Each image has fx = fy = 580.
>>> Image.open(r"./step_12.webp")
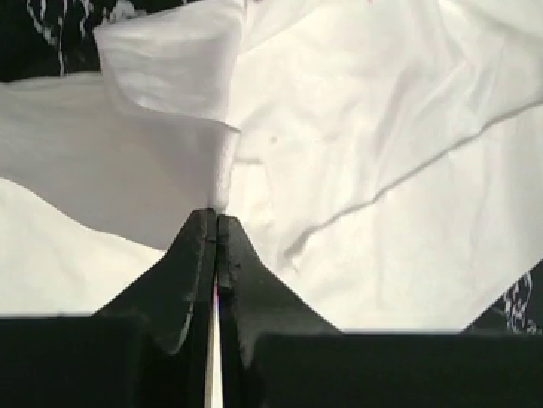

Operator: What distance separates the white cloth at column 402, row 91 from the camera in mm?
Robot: 456
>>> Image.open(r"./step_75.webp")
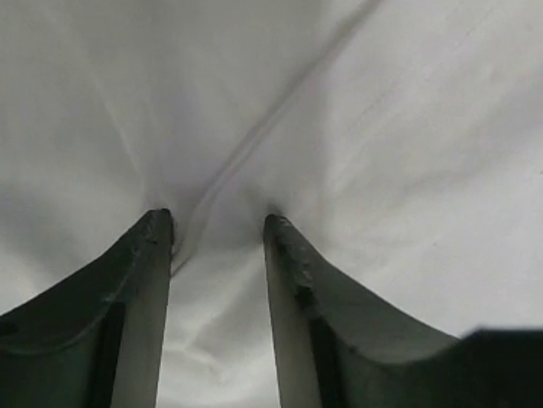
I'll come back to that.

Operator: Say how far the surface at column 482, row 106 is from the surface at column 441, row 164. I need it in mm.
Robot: 17
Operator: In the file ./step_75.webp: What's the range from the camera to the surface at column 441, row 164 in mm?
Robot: 144
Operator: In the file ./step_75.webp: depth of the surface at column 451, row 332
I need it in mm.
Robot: 171
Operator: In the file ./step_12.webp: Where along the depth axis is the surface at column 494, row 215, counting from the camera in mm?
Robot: 538
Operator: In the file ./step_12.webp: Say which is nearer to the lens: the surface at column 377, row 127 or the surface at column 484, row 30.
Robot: surface at column 377, row 127
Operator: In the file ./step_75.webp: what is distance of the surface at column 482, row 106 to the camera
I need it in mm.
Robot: 139
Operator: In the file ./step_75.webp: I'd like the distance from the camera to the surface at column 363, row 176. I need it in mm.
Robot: 144
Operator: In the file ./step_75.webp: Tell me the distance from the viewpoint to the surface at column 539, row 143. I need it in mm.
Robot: 144
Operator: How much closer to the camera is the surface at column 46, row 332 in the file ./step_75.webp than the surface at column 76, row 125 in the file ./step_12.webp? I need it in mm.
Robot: 211
